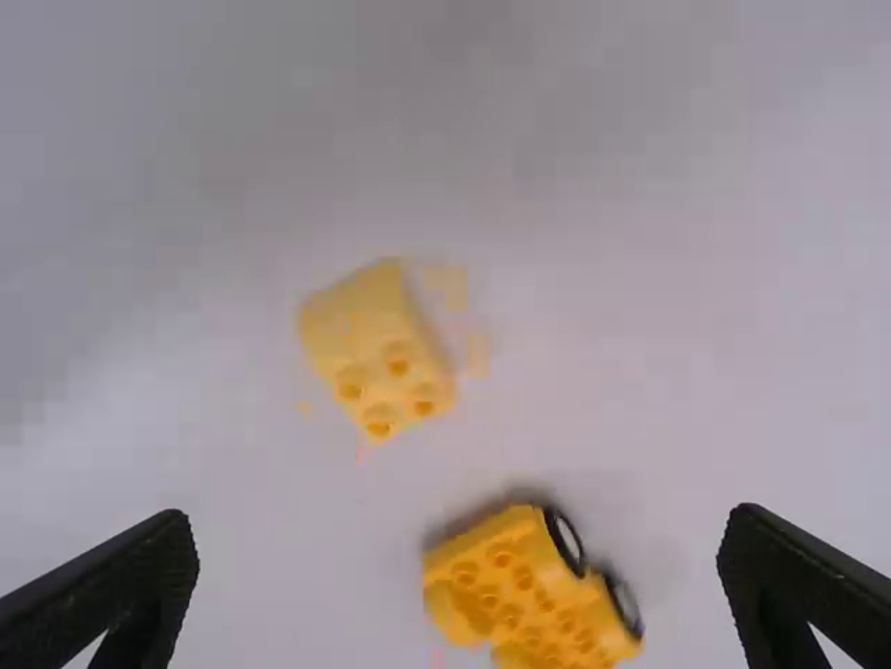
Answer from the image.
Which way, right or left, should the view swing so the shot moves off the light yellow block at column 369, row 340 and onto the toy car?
right

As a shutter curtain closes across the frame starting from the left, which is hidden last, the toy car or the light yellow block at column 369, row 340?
the toy car

